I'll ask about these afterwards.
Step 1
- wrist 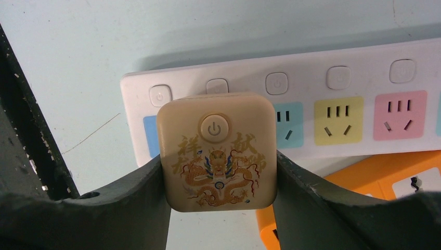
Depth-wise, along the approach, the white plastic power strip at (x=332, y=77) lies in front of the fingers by 4.1 centimetres.
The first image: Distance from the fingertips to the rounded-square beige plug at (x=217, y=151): 4.5 centimetres.
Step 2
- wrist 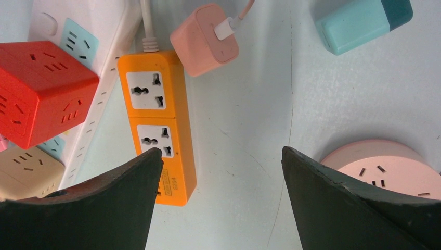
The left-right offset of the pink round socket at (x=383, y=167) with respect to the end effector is 13.0 centimetres to the right.
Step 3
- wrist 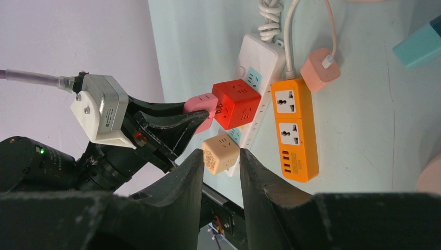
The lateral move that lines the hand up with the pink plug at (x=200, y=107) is 3.1 centimetres to the left.
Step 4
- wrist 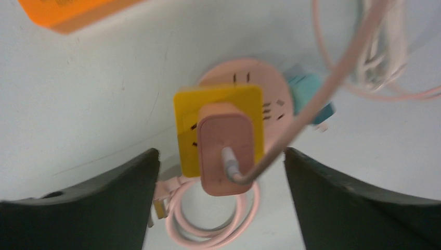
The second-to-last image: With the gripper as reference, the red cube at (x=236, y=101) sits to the right.
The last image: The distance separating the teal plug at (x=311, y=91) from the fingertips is 11.3 centimetres.
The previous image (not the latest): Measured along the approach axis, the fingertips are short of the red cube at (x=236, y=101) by 16.5 centimetres.
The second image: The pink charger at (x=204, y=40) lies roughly 7.8 centimetres from the fingertips.
